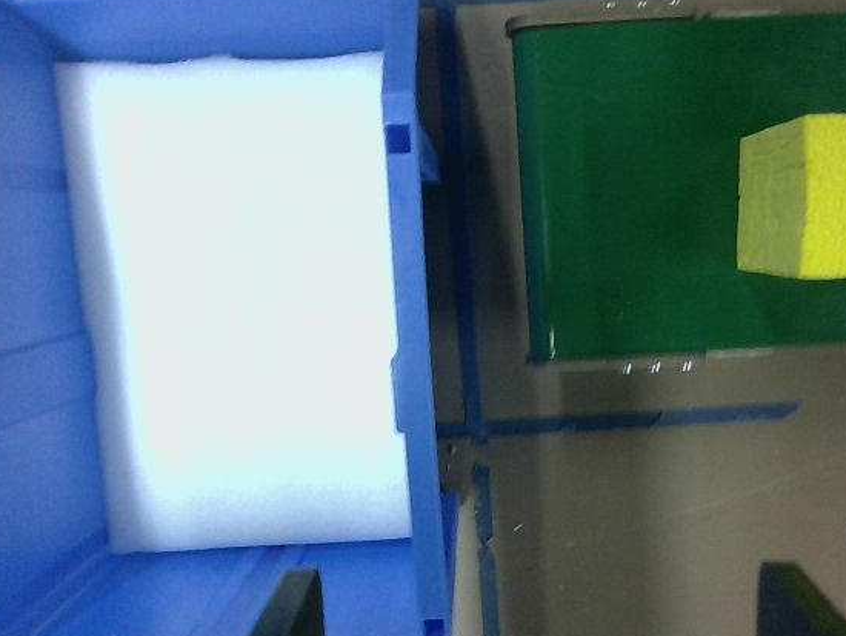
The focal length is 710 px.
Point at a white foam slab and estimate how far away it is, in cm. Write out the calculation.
Location: (226, 179)
Endpoints: (218, 57), (249, 544)
Apparent size = sqrt((249 - 218)**2 + (544 - 57)**2) = 488 px
True size ~ 24.9 cm
Depth = focal length * true size / apparent size = 710 * 24.9 / 488 = 36.2 cm
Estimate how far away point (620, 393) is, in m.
0.402
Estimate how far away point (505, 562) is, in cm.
41.9
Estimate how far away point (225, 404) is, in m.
0.369
